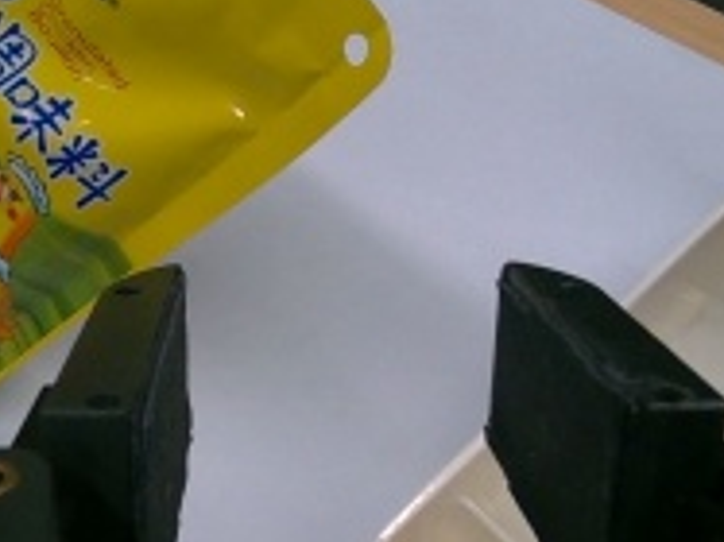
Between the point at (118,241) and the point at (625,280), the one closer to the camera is the point at (118,241).
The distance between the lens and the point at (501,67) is 43.6 centimeters.
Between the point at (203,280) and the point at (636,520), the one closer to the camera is the point at (636,520).
